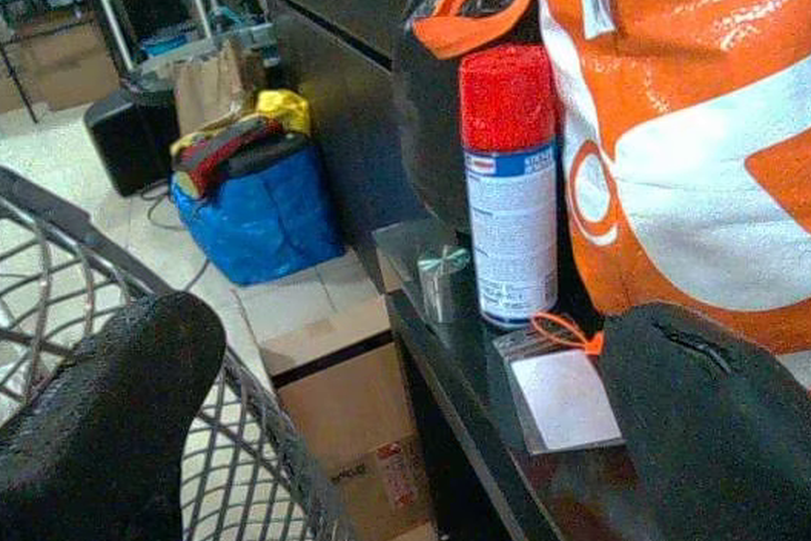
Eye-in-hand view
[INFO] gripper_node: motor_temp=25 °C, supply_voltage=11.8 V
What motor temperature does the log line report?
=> 25 °C
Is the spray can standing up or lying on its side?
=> The spray can is standing upright.
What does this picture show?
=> Two dark gripper fingers reach into a cluttered room with a spray can, a tagged clear pouch and a large orange and white bag on a dark surface, with a blue bag on the tiled floor beyond.
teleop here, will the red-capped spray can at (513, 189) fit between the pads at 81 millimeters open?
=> yep
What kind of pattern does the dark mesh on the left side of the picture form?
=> A diamond-shaped lattice
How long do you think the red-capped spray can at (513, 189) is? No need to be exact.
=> 188 millimeters
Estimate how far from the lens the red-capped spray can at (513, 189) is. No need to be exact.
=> 382 millimeters
